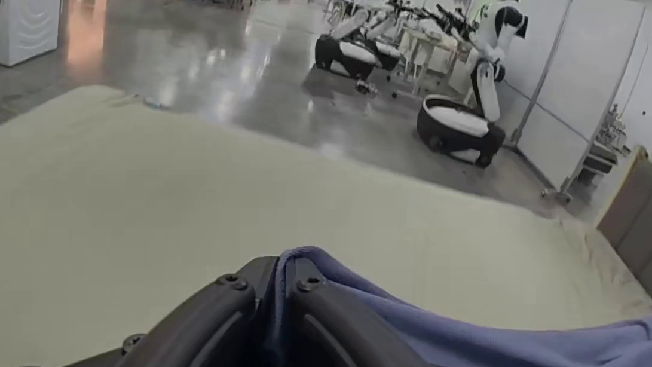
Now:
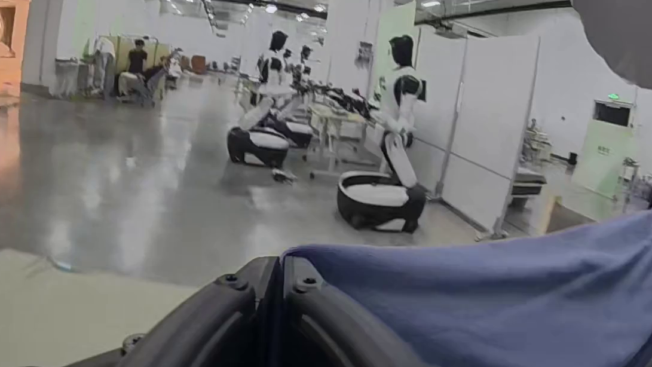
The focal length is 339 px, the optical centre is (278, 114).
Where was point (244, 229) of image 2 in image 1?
[323, 125]
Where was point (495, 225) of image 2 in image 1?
[563, 185]
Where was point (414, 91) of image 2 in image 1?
[515, 24]
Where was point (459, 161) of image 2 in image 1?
[542, 113]
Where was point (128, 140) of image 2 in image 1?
[214, 34]
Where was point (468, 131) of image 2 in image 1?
[557, 86]
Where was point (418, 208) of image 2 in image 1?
[494, 147]
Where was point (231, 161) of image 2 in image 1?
[316, 66]
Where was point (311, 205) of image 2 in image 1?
[390, 119]
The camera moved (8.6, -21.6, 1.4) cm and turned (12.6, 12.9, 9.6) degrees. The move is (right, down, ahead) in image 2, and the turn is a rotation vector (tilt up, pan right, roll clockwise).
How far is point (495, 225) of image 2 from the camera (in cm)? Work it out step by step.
In image 1: (563, 185)
Lens distortion: too large to triangulate
Estimated depth ≈ 252.4 cm
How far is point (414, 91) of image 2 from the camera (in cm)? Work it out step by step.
In image 1: (515, 24)
Lens distortion: too large to triangulate
Estimated depth ≈ 241.6 cm
